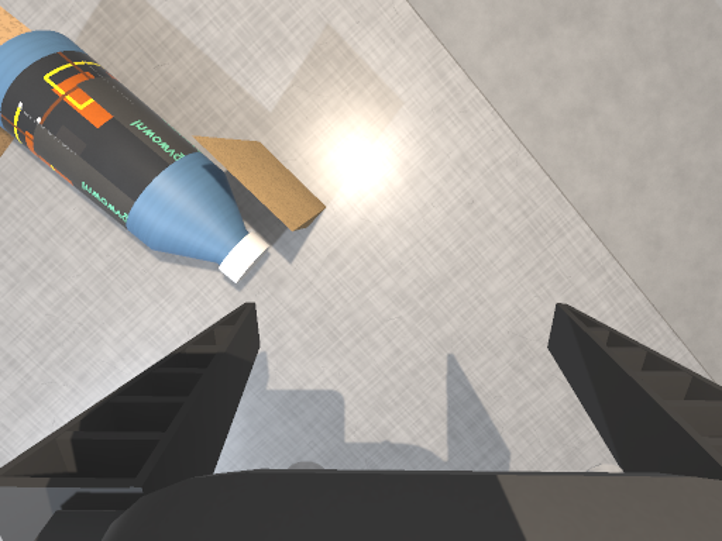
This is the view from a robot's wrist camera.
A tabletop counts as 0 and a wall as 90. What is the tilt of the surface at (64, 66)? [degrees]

approximately 42 deg

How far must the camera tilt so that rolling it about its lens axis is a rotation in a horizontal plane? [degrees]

approximately 8 deg

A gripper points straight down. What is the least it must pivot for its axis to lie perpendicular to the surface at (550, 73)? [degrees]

approximately 0 deg

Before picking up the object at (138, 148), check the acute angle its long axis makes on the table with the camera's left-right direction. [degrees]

approximately 41 deg

